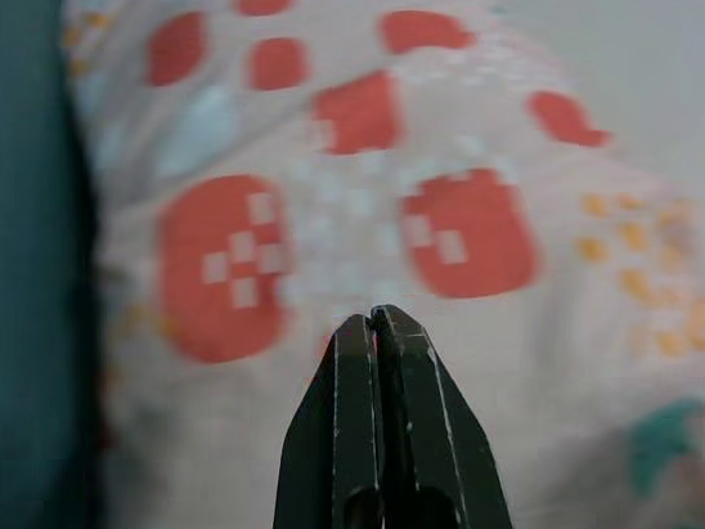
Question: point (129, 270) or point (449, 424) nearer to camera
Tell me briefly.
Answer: point (449, 424)

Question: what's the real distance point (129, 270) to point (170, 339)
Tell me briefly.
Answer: 4.0 cm or so.

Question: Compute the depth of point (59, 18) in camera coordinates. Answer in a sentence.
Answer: The camera is 40.4 cm from point (59, 18).

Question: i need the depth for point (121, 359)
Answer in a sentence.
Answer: That's 24.6 cm.

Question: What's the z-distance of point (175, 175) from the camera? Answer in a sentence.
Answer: It's about 27.4 cm away.

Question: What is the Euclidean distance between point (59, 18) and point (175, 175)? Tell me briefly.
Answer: Estimated: 23.5 cm.

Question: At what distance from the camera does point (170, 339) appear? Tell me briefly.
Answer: Estimated at 23.6 cm.

